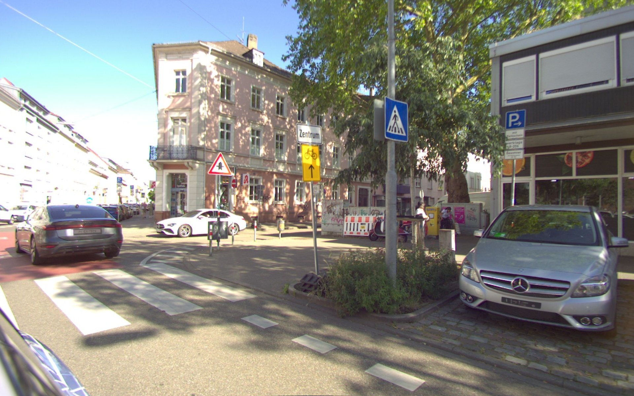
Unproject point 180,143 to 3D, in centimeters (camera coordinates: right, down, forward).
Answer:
(-912, -359, 2288)

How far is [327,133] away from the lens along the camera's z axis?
1271 inches

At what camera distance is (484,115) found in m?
7.64

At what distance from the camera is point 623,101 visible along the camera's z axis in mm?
9675

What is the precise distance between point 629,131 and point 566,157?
2.09m

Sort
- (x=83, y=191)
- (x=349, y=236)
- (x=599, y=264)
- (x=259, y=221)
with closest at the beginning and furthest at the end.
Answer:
(x=599, y=264) → (x=349, y=236) → (x=259, y=221) → (x=83, y=191)

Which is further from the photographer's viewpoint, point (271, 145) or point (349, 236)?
point (271, 145)

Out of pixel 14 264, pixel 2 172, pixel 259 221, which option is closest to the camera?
pixel 14 264

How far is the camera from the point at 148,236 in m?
18.7

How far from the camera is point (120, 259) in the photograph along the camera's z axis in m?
8.98

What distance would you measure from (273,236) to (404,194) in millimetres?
25535

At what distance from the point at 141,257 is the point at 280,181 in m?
18.1

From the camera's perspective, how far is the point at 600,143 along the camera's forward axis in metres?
10.0

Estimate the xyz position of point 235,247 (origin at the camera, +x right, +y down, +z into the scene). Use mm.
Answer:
(-3016, 1962, 13033)

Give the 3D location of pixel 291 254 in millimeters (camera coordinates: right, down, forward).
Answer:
(-698, 1840, 10883)

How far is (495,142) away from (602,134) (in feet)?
13.9

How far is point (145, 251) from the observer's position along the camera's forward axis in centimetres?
1183

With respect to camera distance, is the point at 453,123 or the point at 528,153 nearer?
the point at 453,123

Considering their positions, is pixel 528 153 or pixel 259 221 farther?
pixel 259 221

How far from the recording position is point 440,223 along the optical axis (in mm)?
14130

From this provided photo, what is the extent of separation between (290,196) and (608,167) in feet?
70.8

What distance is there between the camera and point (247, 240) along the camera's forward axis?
1696cm

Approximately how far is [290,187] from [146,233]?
40.0ft
